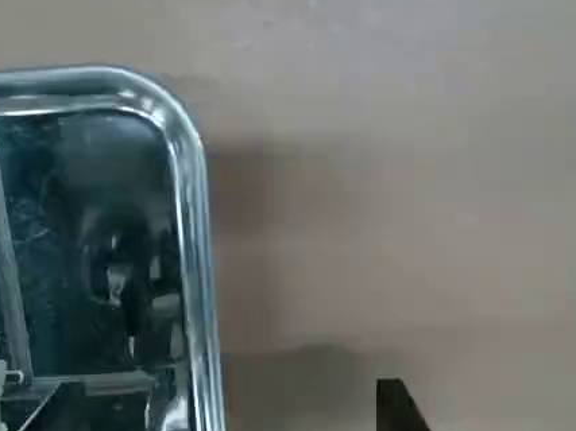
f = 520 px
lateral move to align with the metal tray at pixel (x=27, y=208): Left 6 centimetres.
